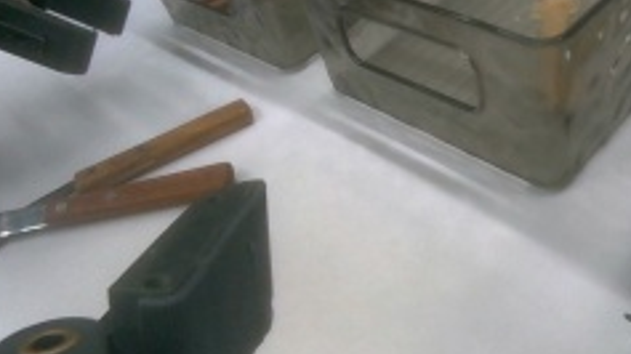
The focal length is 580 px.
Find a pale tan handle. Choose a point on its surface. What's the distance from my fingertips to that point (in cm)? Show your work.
Where the fingertips would meet: pixel (446, 223), depth ≈ 11.2 cm
Pale tan handle: pixel (230, 118), depth ≈ 31.3 cm
Ahead = object depth - fingertip depth = 31.3 - 11.2 = 20.1 cm
Right of the fingertips ≈ -10.1 cm
Down from the fingertips ≈ -4.2 cm
Total distance = √(ahead² + right² + down²) = √(20.1² + (-10.1)² + (-4.2)²) = 22.9 cm
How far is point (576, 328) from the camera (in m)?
0.201
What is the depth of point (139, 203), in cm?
28.3
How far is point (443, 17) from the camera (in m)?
0.213
